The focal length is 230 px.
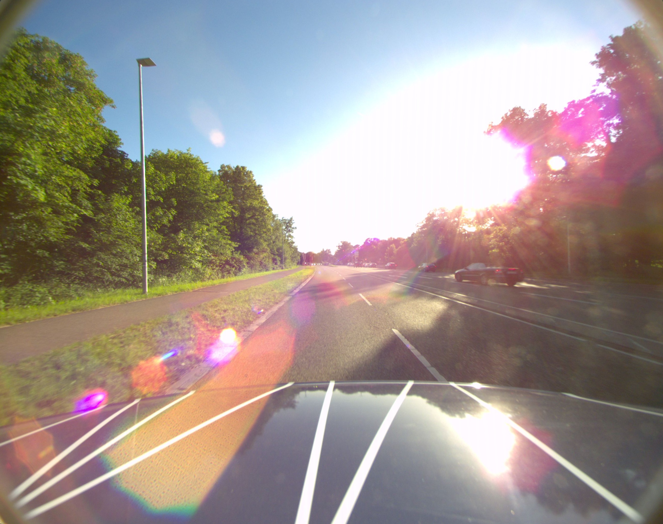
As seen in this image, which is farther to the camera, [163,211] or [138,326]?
[163,211]

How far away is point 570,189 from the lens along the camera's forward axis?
1646 centimetres

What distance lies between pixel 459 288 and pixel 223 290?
44.9 feet

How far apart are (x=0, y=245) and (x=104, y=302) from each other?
3.09m

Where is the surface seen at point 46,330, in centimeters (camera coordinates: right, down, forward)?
(-711, 164, 579)

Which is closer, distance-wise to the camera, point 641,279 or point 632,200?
point 632,200

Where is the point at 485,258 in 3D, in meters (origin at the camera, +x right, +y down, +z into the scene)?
(24.51, -1.06, 37.41)

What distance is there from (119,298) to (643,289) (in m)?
25.1

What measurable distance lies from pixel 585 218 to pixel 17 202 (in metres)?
27.1

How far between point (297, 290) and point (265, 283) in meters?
6.23

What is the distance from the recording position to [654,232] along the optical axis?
62.2 ft

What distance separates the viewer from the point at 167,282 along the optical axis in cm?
1322

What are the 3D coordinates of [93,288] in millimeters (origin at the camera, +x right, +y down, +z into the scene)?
(-9815, 984, 9540)

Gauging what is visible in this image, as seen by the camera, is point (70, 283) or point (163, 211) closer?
point (70, 283)

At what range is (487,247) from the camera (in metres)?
40.5

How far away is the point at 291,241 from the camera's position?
245 feet

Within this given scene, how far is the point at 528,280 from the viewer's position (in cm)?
1095

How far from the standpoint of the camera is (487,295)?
33.8 feet

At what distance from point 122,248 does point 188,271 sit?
589 centimetres

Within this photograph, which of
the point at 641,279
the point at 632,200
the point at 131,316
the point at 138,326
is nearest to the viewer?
the point at 138,326

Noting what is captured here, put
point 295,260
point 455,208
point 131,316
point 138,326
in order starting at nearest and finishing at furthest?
point 138,326, point 131,316, point 455,208, point 295,260

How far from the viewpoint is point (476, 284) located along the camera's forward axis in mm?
14760

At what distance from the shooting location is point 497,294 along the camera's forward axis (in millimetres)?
10500
